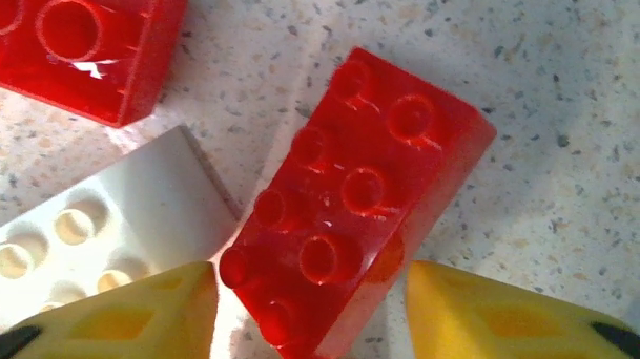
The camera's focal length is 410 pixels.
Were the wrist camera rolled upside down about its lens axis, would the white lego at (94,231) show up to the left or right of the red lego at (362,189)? right
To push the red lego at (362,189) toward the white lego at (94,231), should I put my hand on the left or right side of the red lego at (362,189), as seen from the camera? right
